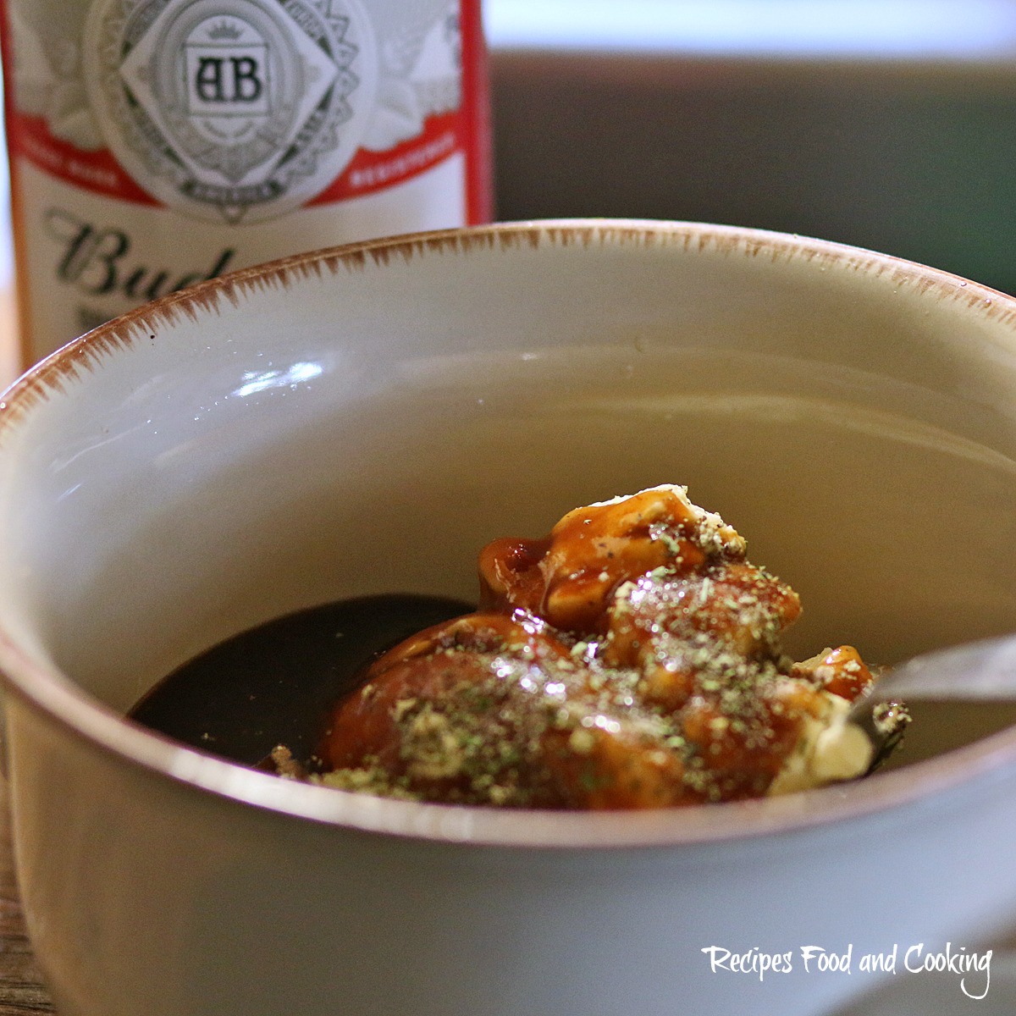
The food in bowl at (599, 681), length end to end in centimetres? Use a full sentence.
The true length of the food in bowl at (599, 681), not its pixel size, is 8.3 centimeters.
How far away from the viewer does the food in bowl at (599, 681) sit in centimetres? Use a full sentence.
The camera depth at the food in bowl at (599, 681) is 23.2 centimeters.
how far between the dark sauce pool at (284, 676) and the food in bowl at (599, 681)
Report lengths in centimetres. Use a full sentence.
The real-world distance between the dark sauce pool at (284, 676) and the food in bowl at (599, 681) is approximately 6.0 centimeters.
